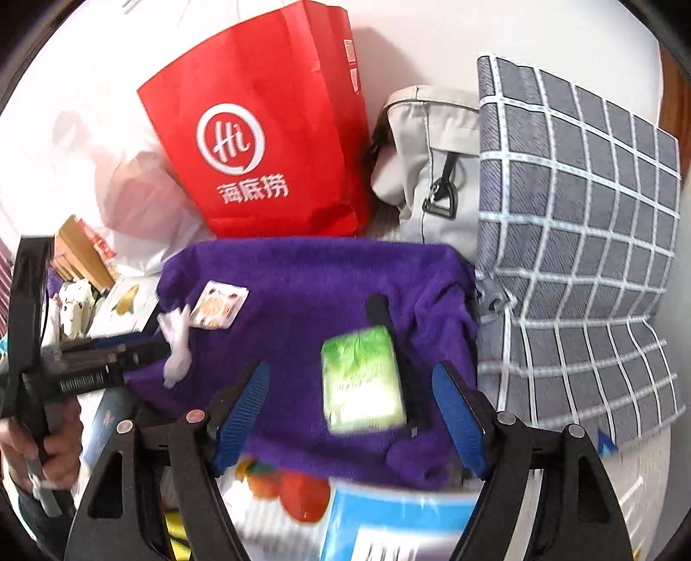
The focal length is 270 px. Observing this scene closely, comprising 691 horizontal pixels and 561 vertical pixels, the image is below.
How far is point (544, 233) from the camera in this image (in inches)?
5.99

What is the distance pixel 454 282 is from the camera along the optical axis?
21.0 centimetres

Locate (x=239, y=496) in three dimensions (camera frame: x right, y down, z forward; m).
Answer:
(-0.094, 0.171, 0.160)

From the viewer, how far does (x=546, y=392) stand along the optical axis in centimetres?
15.3

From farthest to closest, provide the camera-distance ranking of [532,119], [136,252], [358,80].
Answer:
1. [136,252]
2. [358,80]
3. [532,119]

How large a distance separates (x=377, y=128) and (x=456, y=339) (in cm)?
24.3

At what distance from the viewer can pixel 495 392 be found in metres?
0.151

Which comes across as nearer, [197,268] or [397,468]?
[397,468]

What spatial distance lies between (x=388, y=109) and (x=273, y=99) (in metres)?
0.108

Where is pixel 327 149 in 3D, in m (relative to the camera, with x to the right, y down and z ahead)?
(-0.022, -0.132, 0.219)

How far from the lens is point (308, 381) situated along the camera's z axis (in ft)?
0.709

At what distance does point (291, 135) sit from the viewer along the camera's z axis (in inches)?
8.25

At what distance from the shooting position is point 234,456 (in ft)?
0.219

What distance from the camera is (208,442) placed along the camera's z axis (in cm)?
6.1

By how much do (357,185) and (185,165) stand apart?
0.214 meters

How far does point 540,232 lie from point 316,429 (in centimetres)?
22.7

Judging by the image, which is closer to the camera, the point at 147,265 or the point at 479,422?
the point at 479,422

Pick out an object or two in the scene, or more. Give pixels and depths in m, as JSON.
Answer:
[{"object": "blurred green packet", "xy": [361, 382], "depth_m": 0.182}]
